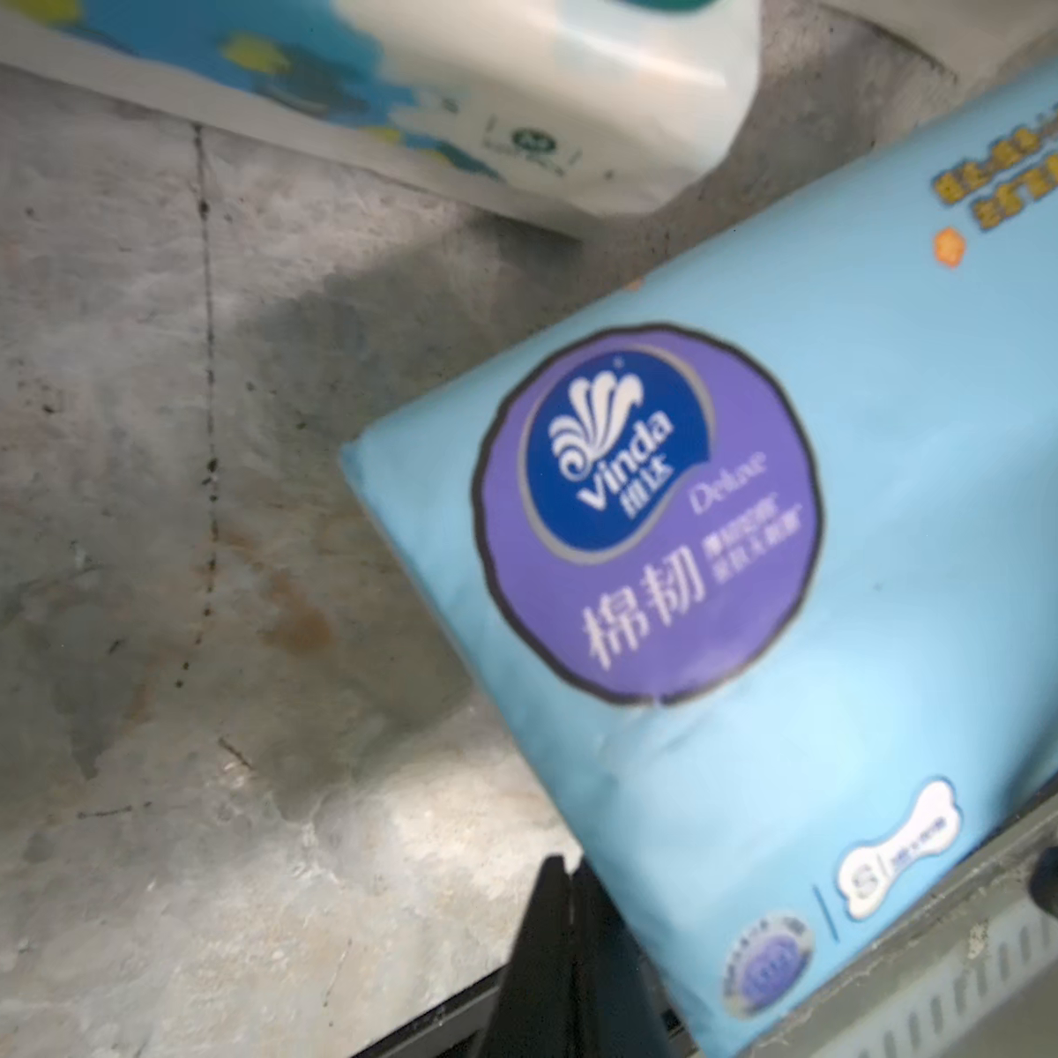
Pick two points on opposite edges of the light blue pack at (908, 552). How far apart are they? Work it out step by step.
Physical size ≈ 9.6 cm
Edges: (714, 239), (1047, 777)
Size in pixels = √((1047 − 714)² + (777 − 239)²) = 633 px
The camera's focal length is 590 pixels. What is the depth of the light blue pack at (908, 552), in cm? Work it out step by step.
Distance = focal length × physical size ÷ size in pixels = 590 × 9.6 ÷ 633 = 8.9 cm
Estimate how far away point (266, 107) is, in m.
0.08
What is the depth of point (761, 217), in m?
0.09
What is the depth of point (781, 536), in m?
0.08
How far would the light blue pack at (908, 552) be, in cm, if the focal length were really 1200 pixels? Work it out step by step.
Distance = focal length × physical size ÷ size in pixels = 1200 × 9.6 ÷ 633 = 18.2 cm
